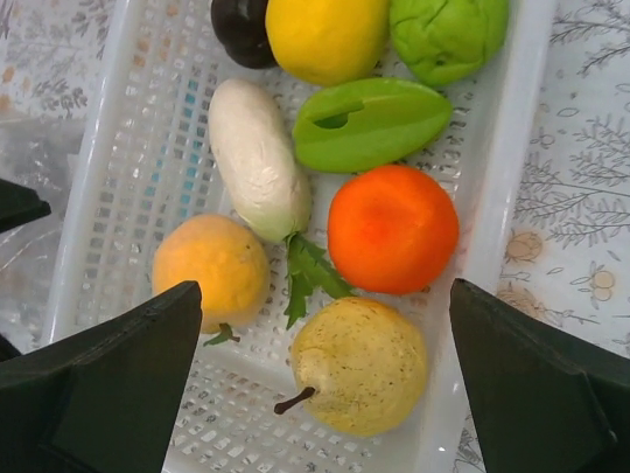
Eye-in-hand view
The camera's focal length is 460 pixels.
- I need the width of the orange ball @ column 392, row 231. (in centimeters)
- 7.1cm
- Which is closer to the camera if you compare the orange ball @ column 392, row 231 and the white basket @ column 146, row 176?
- The orange ball
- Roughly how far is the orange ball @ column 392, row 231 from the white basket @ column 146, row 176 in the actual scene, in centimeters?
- 16.5cm
